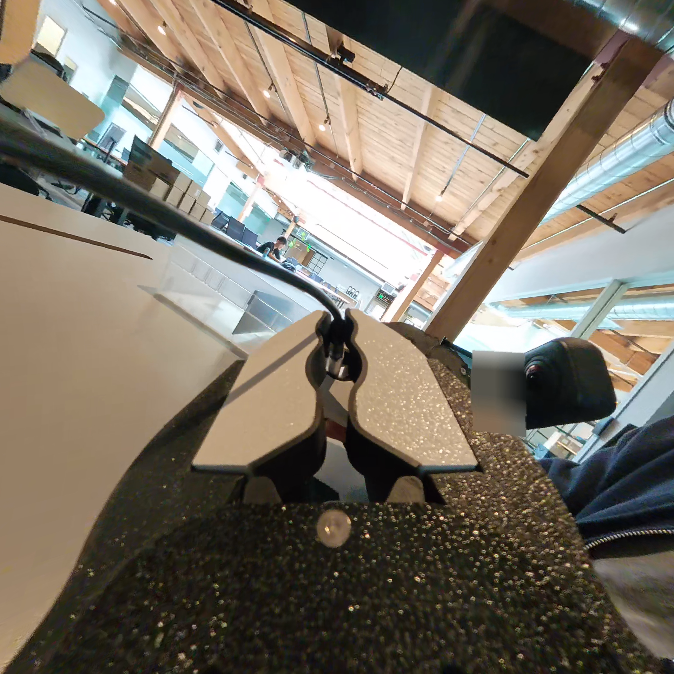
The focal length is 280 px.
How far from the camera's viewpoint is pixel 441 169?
4.547 meters

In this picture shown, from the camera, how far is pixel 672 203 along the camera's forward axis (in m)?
2.531

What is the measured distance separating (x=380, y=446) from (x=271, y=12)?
5.640 metres

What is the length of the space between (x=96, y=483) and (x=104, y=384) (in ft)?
0.274

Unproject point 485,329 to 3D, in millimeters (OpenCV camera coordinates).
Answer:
(2506, -133, 4766)

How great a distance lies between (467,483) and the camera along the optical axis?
5.9cm

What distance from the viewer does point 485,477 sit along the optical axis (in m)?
0.060

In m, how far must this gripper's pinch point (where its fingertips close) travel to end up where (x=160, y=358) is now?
0.211

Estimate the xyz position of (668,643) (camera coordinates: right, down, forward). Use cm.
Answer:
(20.2, 18.7, 17.2)

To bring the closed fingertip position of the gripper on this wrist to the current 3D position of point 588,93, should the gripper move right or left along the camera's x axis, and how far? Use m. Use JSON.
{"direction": "right", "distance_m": 1.395}

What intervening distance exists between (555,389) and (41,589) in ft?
0.772

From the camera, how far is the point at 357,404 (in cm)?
7.7

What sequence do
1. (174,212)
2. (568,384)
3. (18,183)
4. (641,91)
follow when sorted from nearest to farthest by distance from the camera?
(174,212)
(568,384)
(18,183)
(641,91)

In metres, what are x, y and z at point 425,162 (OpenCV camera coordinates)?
(1.457, -2.859, 4.630)

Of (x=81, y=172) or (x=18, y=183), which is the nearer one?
(x=81, y=172)

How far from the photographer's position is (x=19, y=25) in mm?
311

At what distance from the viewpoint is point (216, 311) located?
1.303 feet

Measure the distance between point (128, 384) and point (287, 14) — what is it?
530.7 cm

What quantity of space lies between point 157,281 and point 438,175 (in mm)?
5420

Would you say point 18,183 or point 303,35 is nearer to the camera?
point 18,183

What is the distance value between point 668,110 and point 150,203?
101.33 inches

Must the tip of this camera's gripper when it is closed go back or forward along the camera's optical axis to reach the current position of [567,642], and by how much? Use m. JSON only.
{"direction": "back", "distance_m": 0.105}

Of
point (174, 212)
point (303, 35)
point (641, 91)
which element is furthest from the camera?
point (303, 35)

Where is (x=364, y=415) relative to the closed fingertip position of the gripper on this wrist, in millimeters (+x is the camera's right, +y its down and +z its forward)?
(8, 32, -69)

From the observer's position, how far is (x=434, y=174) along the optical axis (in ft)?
15.796

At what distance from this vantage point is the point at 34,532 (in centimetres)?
11.2

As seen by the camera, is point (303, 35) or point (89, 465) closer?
point (89, 465)
